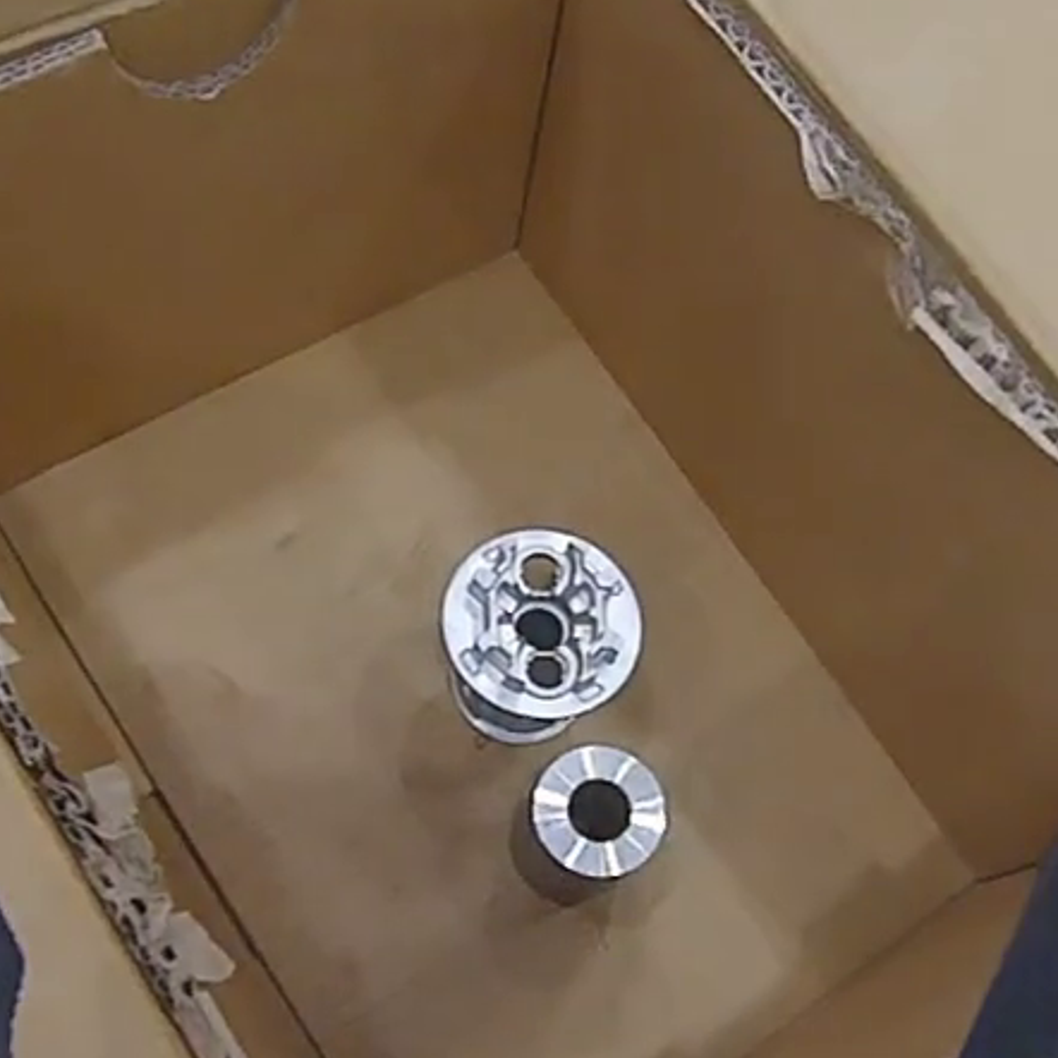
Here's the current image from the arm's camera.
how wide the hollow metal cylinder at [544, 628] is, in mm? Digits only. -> 56
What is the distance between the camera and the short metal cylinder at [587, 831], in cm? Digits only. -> 33.3
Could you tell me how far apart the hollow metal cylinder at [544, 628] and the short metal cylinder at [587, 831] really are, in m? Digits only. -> 0.059
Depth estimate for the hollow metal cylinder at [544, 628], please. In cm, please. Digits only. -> 33.3
